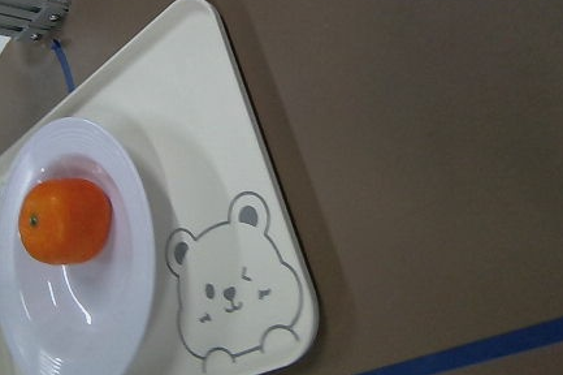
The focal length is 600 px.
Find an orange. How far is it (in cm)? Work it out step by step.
Pixel: (64, 219)
Edges: (18, 221), (111, 221)
Apparent size = 111 - 18 = 93 px
True size: about 7.2 cm
Depth = focal length * true size / apparent size = 600 * 7.2 / 93 = 46.5 cm
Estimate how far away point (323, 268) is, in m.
0.36
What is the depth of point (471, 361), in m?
0.30
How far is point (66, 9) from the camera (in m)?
0.57
